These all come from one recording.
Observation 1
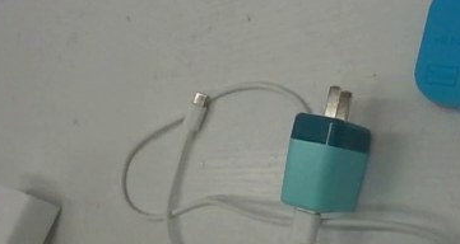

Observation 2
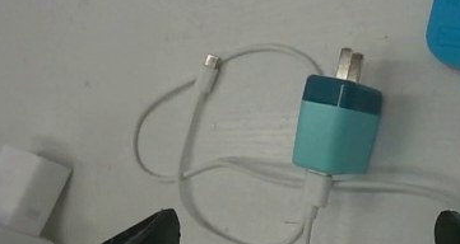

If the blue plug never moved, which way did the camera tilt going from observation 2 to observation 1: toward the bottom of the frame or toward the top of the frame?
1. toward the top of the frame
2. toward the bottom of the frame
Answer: 1
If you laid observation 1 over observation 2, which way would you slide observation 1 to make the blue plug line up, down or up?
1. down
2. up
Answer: 2
